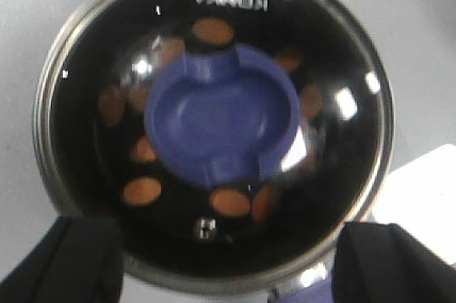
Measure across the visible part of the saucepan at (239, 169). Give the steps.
True size: about 16.1 cm
Endpoints: (162, 286), (347, 10)
Size in pixels = sqrt((347 - 162)^2 + (286 - 10)^2) = 332 px
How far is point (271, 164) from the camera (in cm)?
20.5
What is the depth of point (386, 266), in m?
0.098
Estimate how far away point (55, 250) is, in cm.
9.8
